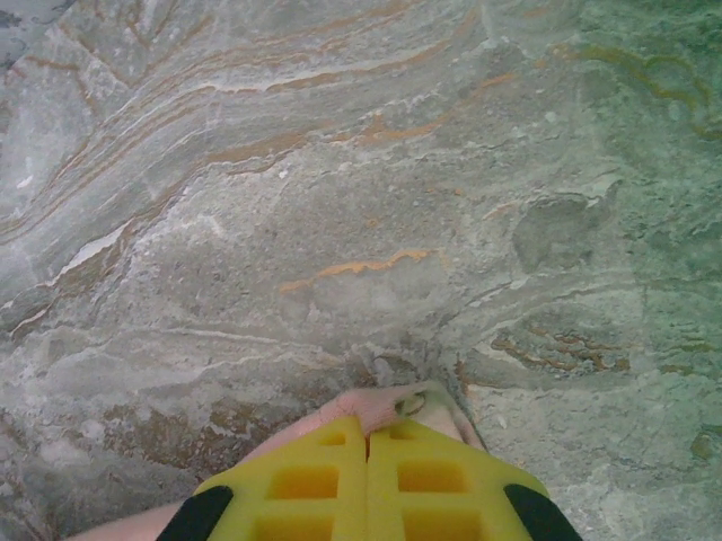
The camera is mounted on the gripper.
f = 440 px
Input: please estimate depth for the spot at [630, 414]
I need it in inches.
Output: It's roughly 5.3 in from the lens.
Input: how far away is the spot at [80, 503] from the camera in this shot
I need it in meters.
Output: 0.237 m from the camera.
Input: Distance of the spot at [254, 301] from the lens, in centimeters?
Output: About 18.3 cm.
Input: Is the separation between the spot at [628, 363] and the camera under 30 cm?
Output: yep
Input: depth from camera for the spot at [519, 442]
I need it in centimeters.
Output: I'd estimate 14.9 cm.
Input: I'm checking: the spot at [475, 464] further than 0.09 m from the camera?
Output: nope
